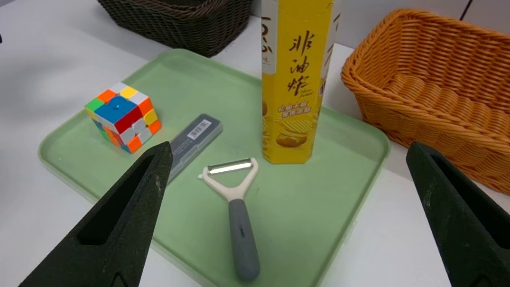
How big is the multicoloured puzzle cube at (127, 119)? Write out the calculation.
Real size ~ 7.7 cm
Opposite edges: (106, 89), (143, 142)
Apparent size = sqrt((143 - 106)**2 + (142 - 89)**2) = 65 px
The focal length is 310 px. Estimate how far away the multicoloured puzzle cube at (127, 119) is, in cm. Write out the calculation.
Depth = focal length * real size / apparent size = 310 * 7.7 / 65 = 36.7 cm
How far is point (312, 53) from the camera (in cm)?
24.6
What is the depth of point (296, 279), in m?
0.292
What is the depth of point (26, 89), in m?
0.472
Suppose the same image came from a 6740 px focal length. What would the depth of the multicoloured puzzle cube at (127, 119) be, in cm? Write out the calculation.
Depth = focal length * real size / apparent size = 6740 * 7.7 / 65 = 798.4 cm
